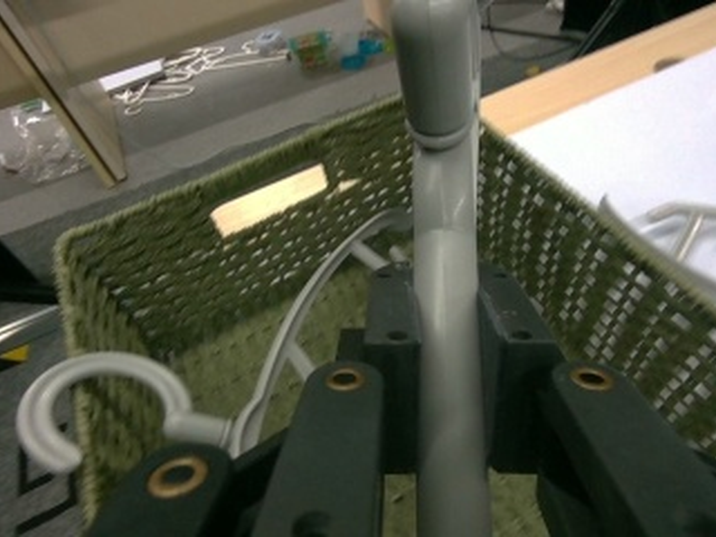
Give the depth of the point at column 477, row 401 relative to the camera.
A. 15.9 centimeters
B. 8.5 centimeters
B. 8.5 centimeters
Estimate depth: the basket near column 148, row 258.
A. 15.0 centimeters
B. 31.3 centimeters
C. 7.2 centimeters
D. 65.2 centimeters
B. 31.3 centimeters
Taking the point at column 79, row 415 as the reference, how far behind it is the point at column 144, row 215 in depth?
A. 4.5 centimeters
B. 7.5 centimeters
B. 7.5 centimeters
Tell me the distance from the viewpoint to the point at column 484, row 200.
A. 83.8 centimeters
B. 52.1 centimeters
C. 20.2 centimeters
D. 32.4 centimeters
D. 32.4 centimeters
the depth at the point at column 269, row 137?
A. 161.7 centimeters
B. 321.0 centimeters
A. 161.7 centimeters
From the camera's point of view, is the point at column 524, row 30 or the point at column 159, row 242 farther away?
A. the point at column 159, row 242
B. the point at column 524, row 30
B. the point at column 524, row 30
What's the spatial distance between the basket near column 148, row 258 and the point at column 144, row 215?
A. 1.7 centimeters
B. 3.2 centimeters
B. 3.2 centimeters
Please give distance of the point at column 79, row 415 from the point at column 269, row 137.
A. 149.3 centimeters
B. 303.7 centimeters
A. 149.3 centimeters
